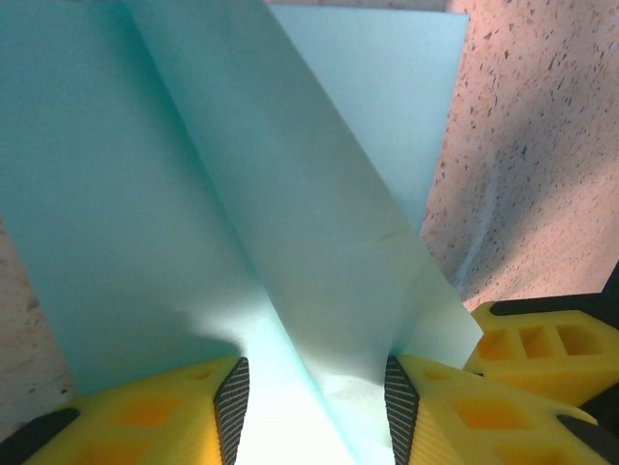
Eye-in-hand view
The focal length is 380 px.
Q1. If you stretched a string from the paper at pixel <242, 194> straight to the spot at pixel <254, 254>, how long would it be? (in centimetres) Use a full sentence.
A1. Between the paper at pixel <242, 194> and the spot at pixel <254, 254>, the distance is 1.4 cm.

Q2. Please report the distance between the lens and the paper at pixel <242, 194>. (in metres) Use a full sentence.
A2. The estimated depth of the paper at pixel <242, 194> from the camera is 0.068 m.

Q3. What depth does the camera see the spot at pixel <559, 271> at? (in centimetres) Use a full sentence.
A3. The camera sees the spot at pixel <559, 271> at a depth of 27.4 cm.

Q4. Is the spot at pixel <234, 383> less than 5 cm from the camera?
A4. No.

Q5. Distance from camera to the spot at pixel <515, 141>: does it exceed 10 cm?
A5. Yes.

